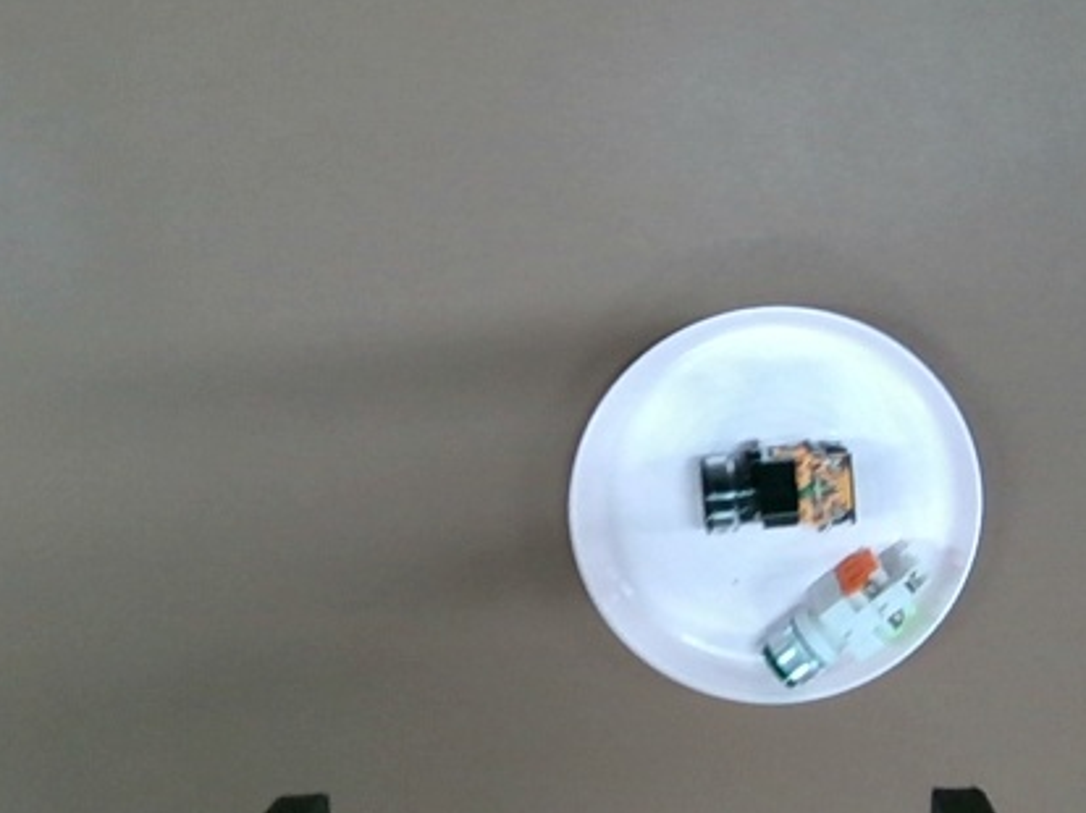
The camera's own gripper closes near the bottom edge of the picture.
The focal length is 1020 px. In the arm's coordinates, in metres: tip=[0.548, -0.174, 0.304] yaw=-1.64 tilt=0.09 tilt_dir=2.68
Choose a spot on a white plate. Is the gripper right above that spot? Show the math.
White plate: pixel (688, 599)
Where the gripper would land: (690, 437)
Offset right in the image ≈ -0.002 m
Offset up in the image ≈ -0.078 m
Image right, in the arm's axes = (cos(yaw), sin(yaw)) = (cos(-1.64), sin(-1.64)) = (-0.069, -0.998)
Image up, in the arm's axes = (-sin(yaw), cos(yaw)) = (0.998, -0.069)
Move = offset right × image right + offset up × image up = -0.002 × (-0.069, -0.998) + (-0.078) × (0.998, -0.069) = (-0.078, 0.007) m
New position = tip + move = (0.548, -0.174) + (-0.078, 0.007) = (0.470, -0.167) m
Distance to move = √((-0.078)² + 0.007²) = 0.078 m
Lined up (within 0.02 m)? 0.078 ≥ 0.02, so no
